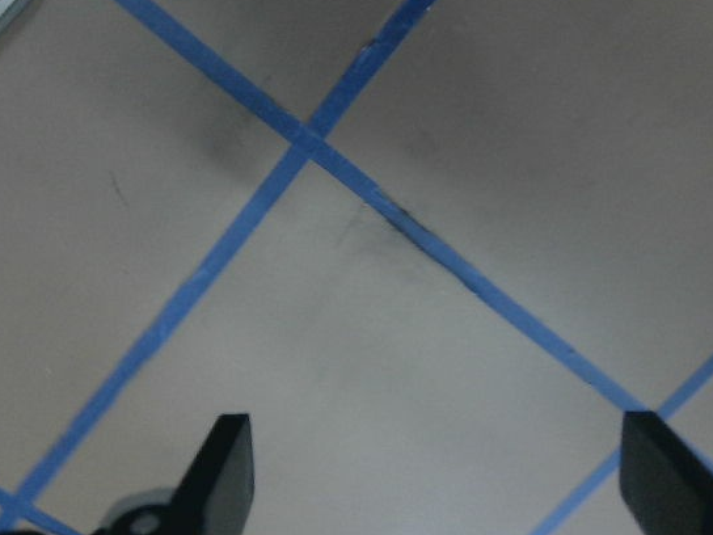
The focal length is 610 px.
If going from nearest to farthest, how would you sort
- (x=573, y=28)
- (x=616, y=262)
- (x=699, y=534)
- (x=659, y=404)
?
(x=699, y=534) → (x=573, y=28) → (x=616, y=262) → (x=659, y=404)

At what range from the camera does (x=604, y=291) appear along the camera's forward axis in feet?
0.956

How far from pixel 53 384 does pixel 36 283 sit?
1.91 inches

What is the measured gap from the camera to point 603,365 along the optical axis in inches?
11.89

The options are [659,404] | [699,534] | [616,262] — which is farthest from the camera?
[659,404]

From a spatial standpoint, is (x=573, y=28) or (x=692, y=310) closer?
(x=573, y=28)

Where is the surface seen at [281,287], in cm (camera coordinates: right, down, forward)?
(-3.4, 0.9, 27.9)

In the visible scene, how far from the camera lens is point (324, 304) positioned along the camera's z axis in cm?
28.5

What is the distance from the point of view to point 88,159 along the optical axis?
0.266 m

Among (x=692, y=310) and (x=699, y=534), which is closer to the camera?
(x=699, y=534)

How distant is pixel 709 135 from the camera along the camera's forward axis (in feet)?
0.887

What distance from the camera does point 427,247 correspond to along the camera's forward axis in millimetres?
276

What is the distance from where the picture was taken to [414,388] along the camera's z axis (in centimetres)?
30.2

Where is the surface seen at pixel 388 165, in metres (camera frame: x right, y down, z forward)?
(0.014, -0.045, 0.268)

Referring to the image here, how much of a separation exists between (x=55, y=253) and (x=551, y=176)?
225 mm

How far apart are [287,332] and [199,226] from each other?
0.209ft

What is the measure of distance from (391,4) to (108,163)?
0.454 ft

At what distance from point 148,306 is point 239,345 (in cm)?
4.4

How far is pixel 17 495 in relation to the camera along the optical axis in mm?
305

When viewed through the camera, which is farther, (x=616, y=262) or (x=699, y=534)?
(x=616, y=262)

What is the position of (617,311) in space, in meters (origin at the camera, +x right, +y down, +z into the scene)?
(0.129, 0.022, 0.295)

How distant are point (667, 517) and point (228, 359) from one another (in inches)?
8.26

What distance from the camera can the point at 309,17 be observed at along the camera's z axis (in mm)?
248
